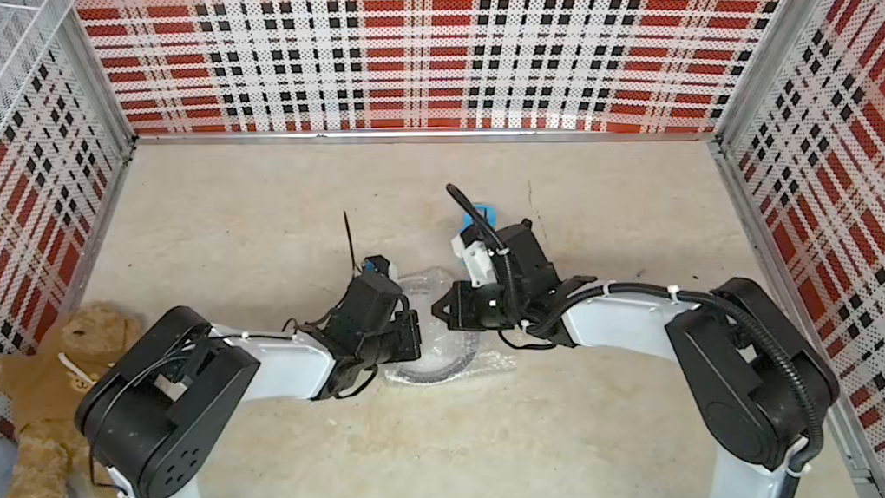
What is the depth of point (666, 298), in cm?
59.6
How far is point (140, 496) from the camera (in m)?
0.481
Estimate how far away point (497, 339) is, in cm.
84.8
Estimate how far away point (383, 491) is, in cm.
83.5
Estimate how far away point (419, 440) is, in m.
0.871
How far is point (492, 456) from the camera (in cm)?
86.0
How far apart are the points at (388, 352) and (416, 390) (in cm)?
11.5
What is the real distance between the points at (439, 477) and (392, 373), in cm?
14.9
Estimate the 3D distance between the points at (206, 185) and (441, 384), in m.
0.573
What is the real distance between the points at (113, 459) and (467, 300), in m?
0.490
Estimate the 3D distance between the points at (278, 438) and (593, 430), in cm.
43.7
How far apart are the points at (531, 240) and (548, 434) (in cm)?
30.0
